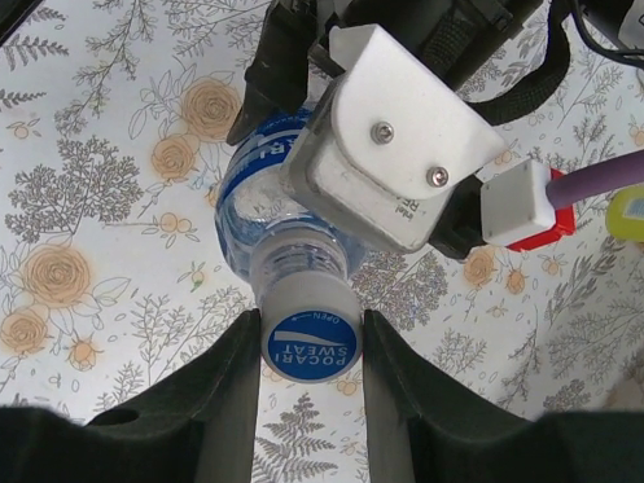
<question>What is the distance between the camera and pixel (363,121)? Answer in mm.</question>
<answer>About 126 mm from the camera.</answer>
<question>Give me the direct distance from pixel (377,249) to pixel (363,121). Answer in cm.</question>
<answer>Roughly 3.9 cm in a straight line.</answer>
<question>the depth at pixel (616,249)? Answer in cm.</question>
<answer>It's roughly 45.2 cm from the lens.</answer>
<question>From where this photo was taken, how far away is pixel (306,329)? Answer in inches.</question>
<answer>Around 5.3 in.</answer>
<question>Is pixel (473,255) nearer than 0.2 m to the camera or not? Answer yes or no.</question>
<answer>No</answer>
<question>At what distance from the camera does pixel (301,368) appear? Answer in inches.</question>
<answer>Depth: 5.6 in.</answer>
